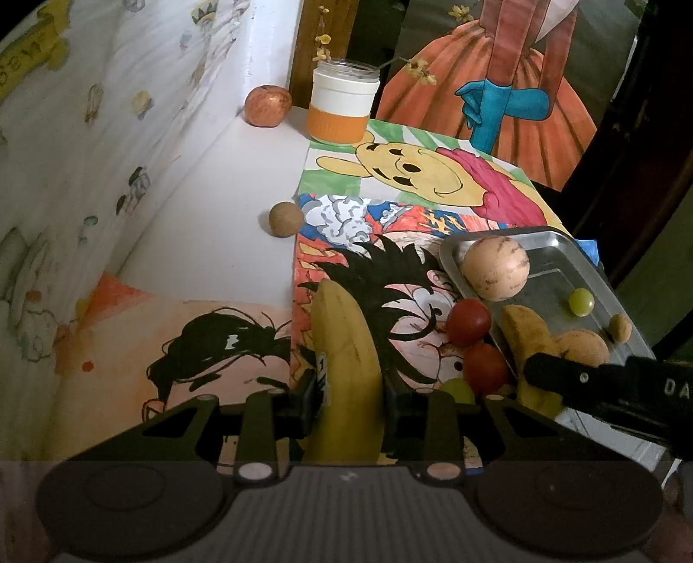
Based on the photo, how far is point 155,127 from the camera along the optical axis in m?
0.156

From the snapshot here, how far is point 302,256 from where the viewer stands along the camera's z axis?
0.763 feet

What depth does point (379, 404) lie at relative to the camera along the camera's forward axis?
130 mm

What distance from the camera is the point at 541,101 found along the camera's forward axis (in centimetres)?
56.9

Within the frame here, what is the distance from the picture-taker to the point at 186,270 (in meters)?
0.201

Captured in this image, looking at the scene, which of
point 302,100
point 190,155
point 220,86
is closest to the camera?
point 190,155

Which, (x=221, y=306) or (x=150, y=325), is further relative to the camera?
(x=221, y=306)

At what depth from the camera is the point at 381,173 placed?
0.352 m

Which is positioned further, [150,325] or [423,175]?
[423,175]

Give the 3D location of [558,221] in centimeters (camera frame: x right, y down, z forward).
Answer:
(31.6, -11.8, 40.1)

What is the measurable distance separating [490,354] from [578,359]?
68 millimetres

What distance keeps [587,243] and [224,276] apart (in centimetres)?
41.7

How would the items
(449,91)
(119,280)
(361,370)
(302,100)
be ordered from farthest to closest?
(449,91), (302,100), (119,280), (361,370)

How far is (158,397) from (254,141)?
32.1cm

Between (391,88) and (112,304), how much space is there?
677 mm

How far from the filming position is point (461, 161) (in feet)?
1.397

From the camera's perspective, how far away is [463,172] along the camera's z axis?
1.336 ft

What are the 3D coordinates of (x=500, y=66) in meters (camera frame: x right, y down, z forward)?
(0.339, -0.525, 0.517)

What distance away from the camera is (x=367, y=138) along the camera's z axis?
41.5 cm

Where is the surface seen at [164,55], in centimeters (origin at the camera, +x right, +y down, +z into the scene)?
(-11.5, -15.3, 13.0)

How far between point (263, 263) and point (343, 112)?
242 millimetres

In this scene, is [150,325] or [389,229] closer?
[150,325]

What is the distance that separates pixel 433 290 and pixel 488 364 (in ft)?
0.261
